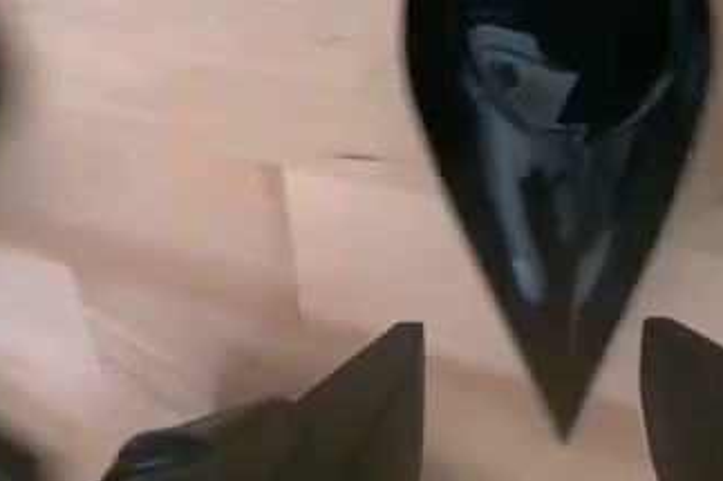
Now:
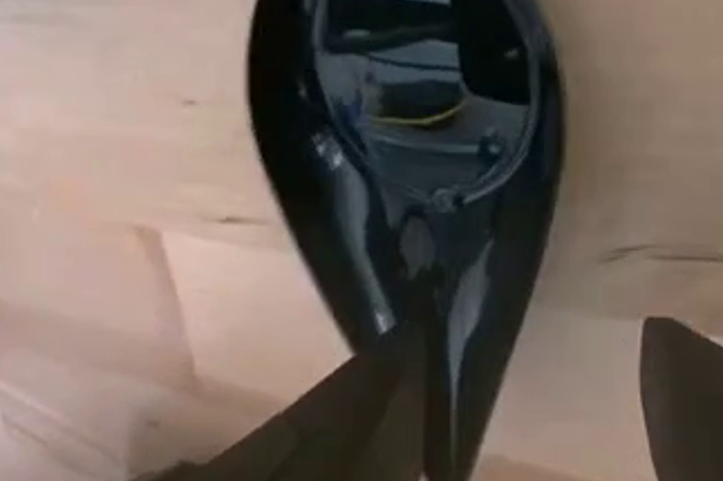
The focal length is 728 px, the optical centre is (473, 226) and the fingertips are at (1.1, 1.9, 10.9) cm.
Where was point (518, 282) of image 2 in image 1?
[646, 224]
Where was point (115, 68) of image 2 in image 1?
[258, 3]
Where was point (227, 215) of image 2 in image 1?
[352, 153]
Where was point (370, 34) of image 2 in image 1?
out of view
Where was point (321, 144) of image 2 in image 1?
[465, 83]
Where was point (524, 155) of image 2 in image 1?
[662, 98]
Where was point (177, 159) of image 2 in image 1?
[309, 97]
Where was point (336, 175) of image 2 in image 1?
[476, 114]
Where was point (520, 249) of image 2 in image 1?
[650, 191]
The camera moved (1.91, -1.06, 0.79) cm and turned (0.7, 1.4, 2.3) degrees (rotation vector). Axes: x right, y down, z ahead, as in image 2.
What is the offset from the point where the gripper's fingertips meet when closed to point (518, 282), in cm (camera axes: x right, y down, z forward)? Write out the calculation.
Match in image 1: (646, 224)
Lens distortion: small
Corrected for the turn = (646, 224) rotated by (-0.7, -1.4, -2.3) degrees = (627, 226)
Parallax in x = 627 - 518 = 109 px
Pixels from centre = 627 - 473 = 154 px
Depth = (focal length * move right - pixels from centre * move ahead) / parallax = (728 * 1.91 - 154 * 0.79) / 109 = (1390.48 - 121.66) / 109 = 1268.82 / 109 = 11.6 cm
Right of the camera = (x - centre x) * depth / focal length = (518 - 473) * 11.6 / 728 = 0.7 cm
Down from the camera = (y - centre y) * depth / focal length = (282 - 226) * 11.6 / 728 = 0.9 cm
Offset = (right, down, depth) - fingertips = (0.7, 0.9, 11.6) - (1.1, 1.9, 10.9) = (-0.4, -1.0, 0.7) cm
Is that point where the fingertips would close? maybe
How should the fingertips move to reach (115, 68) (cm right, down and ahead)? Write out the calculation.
Match in image 1: (258, 3)
Lens distortion: small
Corrected for the turn = (258, 3) rotated by (-0.7, -1.4, -2.3) degrees = (231, 20)
Parallax in x = 231 - 115 = 116 px
Pixels from centre = 231 - 473 = -242 px
Depth = (focal length * move right - pixels from centre * move ahead) / parallax = (728 * 1.91 - (-242) * 0.79) / 116 = (1390.48 - (-191.18)) / 116 = 1581.66 / 116 = 13.6 cm
Right of the camera = (x - centre x) * depth / focal length = (115 - 473) * 13.6 / 728 = -6.7 cm
Down from the camera = (y - centre y) * depth / focal length = (68 - 226) * 13.6 / 728 = -3.0 cm
Offset = (right, down, depth) - fingertips = (-6.7, -3.0, 13.6) - (1.1, 1.9, 10.9) = (-7.8, -4.9, 2.7) cm
Is that point where the fingertips would close? no
